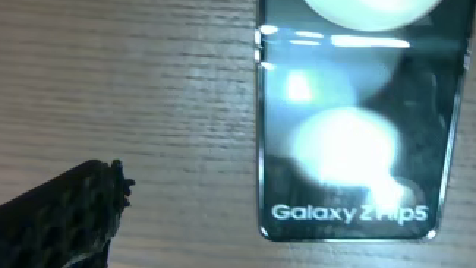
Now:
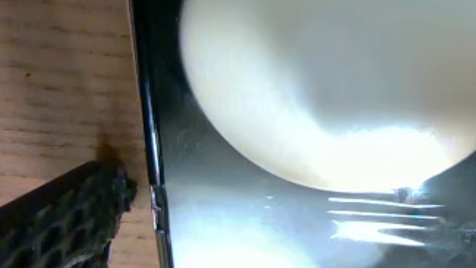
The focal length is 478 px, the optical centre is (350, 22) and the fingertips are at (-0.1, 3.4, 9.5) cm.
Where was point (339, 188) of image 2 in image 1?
[362, 28]
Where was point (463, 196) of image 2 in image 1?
[434, 32]
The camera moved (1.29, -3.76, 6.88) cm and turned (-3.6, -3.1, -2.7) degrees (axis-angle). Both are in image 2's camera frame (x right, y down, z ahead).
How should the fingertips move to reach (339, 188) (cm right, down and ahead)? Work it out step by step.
In image 1: (362, 28)
Lens distortion: small
With the camera's turn undone = (362, 28) rotated by (3.6, 3.1, 2.7) degrees = (388, -1)
Disparity in y = -1 - 188 = -189 px
Pixels from centre = -1 - 22 = -23 px
Depth = (focal length * move down - pixels from centre * move ahead) / disparity = (478 * (-3.76) - (-23) * 6.88) / (-189) = (-1797.28 - (-158.24)) / (-189) = -1639.04 / (-189) = 8.7 cm
Right of the camera = (x - centre x) * depth / focal length = (339 - 350) * 8.7 / 478 = -0.2 cm
Down from the camera = (y - centre y) * depth / focal length = (188 - 22) * 8.7 / 478 = 3.0 cm
Offset = (right, down, depth) - fingertips = (-0.2, 3.0, 8.7) - (-0.1, 3.4, 9.5) = (-0.1, -0.4, -0.8) cm
Would the fingertips close on that exact spot? yes
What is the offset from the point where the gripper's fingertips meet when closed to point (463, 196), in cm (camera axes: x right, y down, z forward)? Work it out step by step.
In image 1: (434, 32)
Lens distortion: small
With the camera's turn undone = (434, 32) rotated by (3.6, 3.1, 2.7) degrees = (461, 7)
Disparity in y = 7 - 196 = -189 px
Pixels from centre = 7 - 22 = -15 px
Depth = (focal length * move down - pixels from centre * move ahead) / disparity = (478 * (-3.76) - (-15) * 6.88) / (-189) = (-1797.28 - (-103.2)) / (-189) = -1694.08 / (-189) = 9.0 cm
Right of the camera = (x - centre x) * depth / focal length = (463 - 350) * 9.0 / 478 = 2.1 cm
Down from the camera = (y - centre y) * depth / focal length = (196 - 22) * 9.0 / 478 = 3.3 cm
Offset = (right, down, depth) - fingertips = (2.1, 3.3, 9.0) - (-0.1, 3.4, 9.5) = (2.2, -0.1, -0.5) cm
Would the fingertips close on that exact spot? maybe
